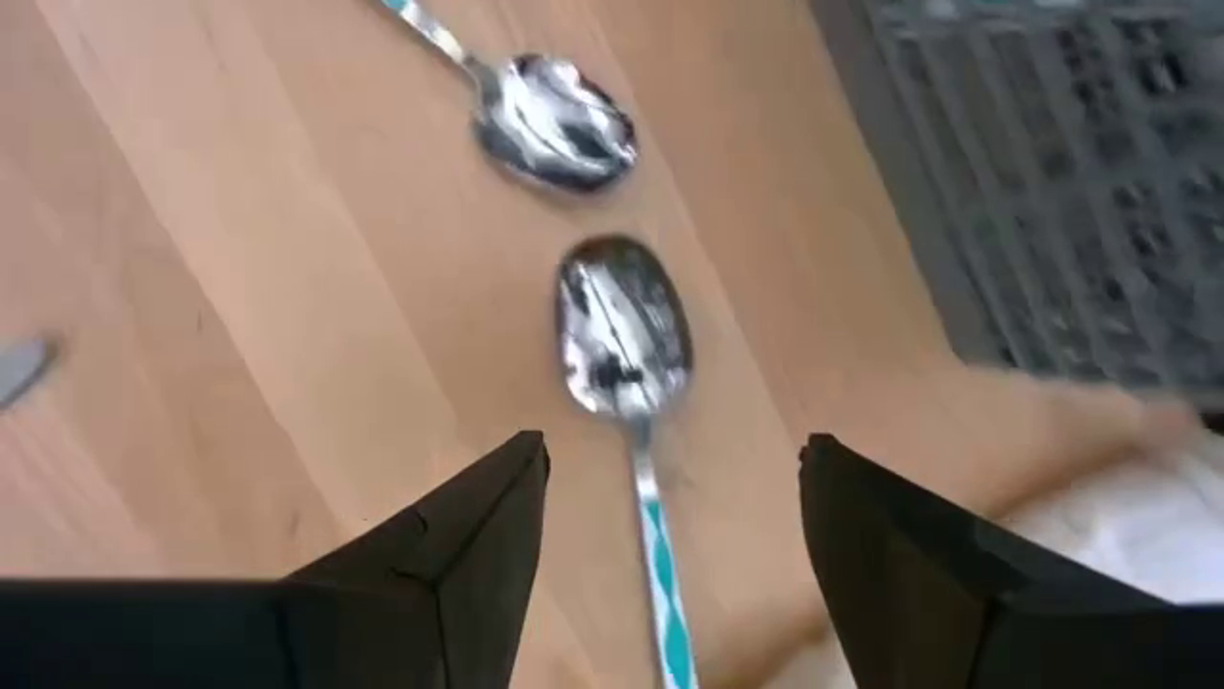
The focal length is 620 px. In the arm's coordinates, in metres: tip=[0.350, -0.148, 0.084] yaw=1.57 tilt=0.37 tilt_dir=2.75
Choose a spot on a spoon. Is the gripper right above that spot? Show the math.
Spoon: pixel (622, 326)
Going straight down, the gripper lands at: (607, 401)
Gap right in the picture ≈ 0.005 m
Gap up in the picture ≈ 0.024 m
Picture right, in the arm's axes = (cos(yaw), sin(yaw)) = (cos(1.57), sin(1.57)) = (0.001, 1.000)
Picture up, in the arm's axes = (-sin(yaw), cos(yaw)) = (-1.000, 0.001)
Move = gap right × picture right + gap up × picture up = 0.005 × (0.001, 1.000) + 0.024 × (-1.000, 0.001) = (-0.024, 0.005) m
New position = tip + move = (0.350, -0.148) + (-0.024, 0.005) = (0.326, -0.143) m
Distance to move = √((-0.024)² + 0.005²) = 0.025 m
Lined up (within 0.02 m)? 0.025 ≥ 0.02, so no
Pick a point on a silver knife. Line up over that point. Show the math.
Silver knife: pixel (27, 355)
Going straight down, the gripper lands at: (607, 401)
Gap right in the picture ≈ -0.164 m
Gap up in the picture ≈ 0.016 m
Picture right, in the arm's axes = (cos(yaw), sin(yaw)) = (cos(1.57), sin(1.57)) = (0.001, 1.000)
Picture up, in the arm's axes = (-sin(yaw), cos(yaw)) = (-1.000, 0.001)
Move = gap right × picture right + gap up × picture up = -0.164 × (0.001, 1.000) + 0.016 × (-1.000, 0.001) = (-0.016, -0.164) m
New position = tip + move = (0.350, -0.148) + (-0.016, -0.164) = (0.334, -0.312) m
Distance to move = √((-0.016)² + (-0.164)²) = 0.165 m
Lined up before the move (within 0.02 m)? 0.165 ≥ 0.02, so no
